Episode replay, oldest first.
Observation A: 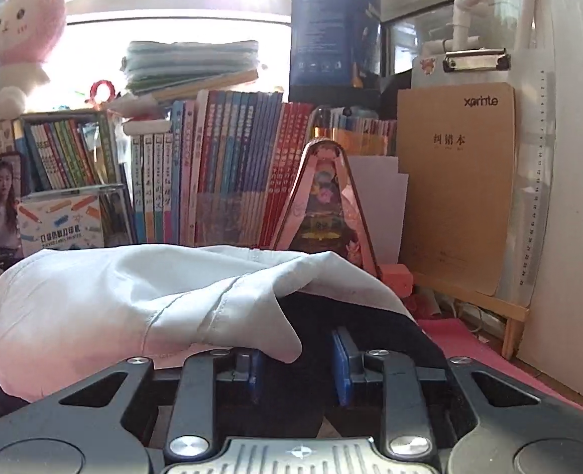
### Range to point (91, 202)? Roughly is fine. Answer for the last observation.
about 446 millimetres

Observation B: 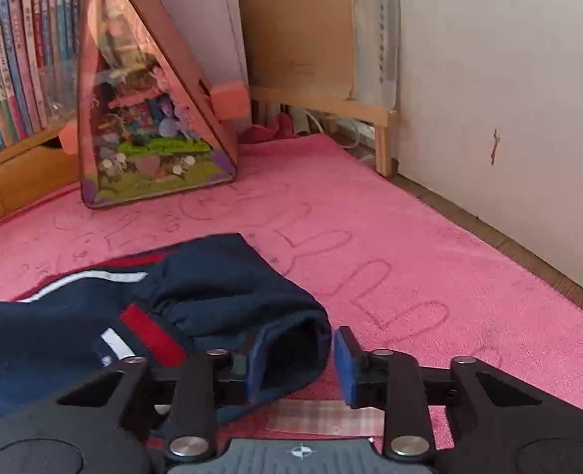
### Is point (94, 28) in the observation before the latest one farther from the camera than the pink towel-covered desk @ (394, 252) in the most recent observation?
yes

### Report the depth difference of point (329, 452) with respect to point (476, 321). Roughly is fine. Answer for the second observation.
about -158 millimetres

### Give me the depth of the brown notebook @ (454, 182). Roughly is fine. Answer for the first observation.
about 461 millimetres

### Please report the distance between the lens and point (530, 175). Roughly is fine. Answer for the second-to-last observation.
about 380 millimetres

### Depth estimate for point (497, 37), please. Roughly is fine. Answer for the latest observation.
about 223 millimetres

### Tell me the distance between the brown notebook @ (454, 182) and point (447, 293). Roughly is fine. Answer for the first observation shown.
about 145 millimetres

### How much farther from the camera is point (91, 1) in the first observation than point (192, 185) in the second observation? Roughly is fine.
120 millimetres

